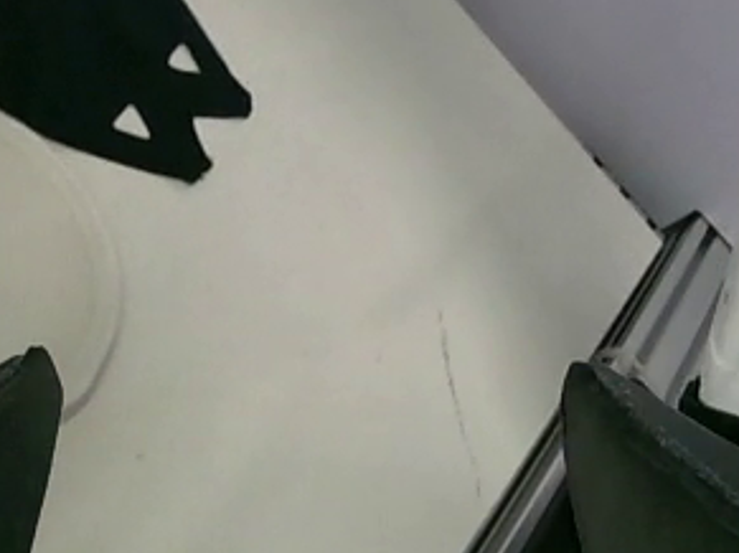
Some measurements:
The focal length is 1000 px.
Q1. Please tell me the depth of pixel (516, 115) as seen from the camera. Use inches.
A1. 26 in

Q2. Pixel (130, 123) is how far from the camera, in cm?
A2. 47 cm

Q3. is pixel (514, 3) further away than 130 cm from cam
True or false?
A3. false

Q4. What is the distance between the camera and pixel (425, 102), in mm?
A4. 607 mm

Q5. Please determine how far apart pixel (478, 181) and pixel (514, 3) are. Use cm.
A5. 18 cm

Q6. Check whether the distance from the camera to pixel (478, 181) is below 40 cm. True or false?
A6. false

